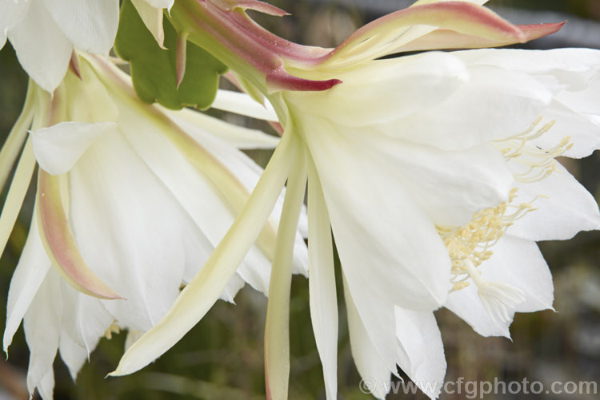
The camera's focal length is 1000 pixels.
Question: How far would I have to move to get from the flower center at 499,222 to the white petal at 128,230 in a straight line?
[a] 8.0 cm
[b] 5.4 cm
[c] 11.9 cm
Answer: c

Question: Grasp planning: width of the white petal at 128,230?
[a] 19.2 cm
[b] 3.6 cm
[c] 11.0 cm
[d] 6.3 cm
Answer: b

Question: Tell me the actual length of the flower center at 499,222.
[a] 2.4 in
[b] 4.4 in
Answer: a

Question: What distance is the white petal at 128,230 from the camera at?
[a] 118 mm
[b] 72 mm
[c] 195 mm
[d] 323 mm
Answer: d

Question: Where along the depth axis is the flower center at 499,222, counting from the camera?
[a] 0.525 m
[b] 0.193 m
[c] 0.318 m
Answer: c

